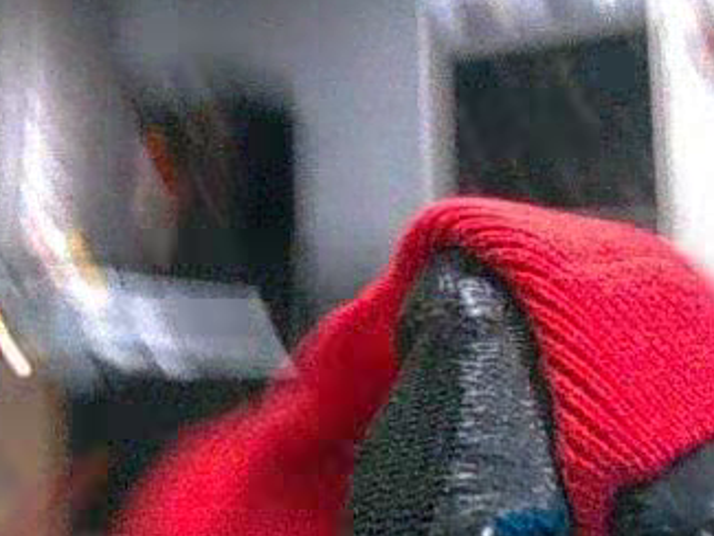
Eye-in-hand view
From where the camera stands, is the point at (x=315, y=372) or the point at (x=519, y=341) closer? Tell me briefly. Going with the point at (x=519, y=341).
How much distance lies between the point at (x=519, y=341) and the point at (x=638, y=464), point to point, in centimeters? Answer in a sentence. They're about 1.3 cm apart.
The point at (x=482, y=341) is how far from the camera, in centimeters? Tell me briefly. 6.8 cm or so.
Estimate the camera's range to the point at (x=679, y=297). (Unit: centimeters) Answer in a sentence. It's about 7.0 cm away.
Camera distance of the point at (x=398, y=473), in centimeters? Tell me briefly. Depth: 6.4 cm.
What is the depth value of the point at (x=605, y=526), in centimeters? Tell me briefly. Maybe 6.3 cm.
